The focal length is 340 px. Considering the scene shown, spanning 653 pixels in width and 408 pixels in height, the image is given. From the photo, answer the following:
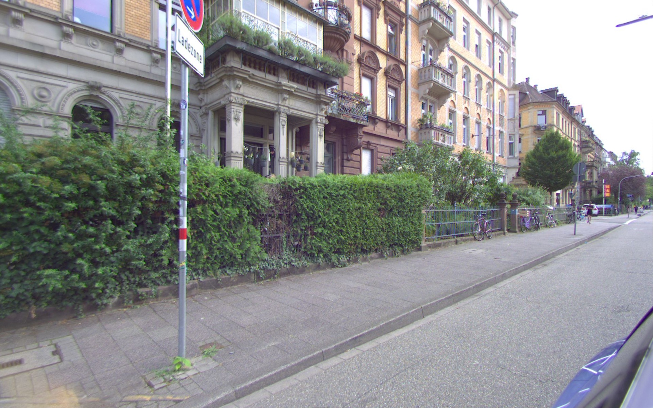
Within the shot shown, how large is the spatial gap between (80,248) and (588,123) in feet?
262

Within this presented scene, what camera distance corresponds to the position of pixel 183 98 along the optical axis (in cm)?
311

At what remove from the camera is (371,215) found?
8.19 metres

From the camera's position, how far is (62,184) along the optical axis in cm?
393

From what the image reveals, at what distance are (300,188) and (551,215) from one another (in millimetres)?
19953

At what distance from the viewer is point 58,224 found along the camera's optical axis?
13.3ft

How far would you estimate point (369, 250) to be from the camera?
8.27 meters

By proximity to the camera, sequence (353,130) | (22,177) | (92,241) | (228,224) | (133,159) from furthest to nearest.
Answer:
(353,130) > (228,224) > (133,159) > (92,241) > (22,177)

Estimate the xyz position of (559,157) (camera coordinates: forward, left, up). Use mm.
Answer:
(34183, -24081, 4109)

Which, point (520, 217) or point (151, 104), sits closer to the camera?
point (151, 104)

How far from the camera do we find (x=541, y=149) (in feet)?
119

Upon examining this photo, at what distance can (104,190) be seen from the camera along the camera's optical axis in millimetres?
4148

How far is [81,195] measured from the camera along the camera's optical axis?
409 centimetres

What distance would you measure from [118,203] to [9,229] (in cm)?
109

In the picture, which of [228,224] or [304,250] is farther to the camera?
[304,250]

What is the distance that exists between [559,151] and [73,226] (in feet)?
133

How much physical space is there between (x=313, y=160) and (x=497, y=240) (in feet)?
24.3

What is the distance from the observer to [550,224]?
66.7ft

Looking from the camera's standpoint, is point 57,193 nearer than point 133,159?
Yes

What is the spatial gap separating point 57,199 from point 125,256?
1004 mm

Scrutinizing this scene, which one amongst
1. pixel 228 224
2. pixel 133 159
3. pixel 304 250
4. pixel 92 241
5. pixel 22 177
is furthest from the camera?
pixel 304 250

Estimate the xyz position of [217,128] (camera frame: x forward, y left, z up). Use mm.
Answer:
(11831, 3657, 2419)

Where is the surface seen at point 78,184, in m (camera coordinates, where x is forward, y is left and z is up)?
(4.07, 2.94, 0.18)
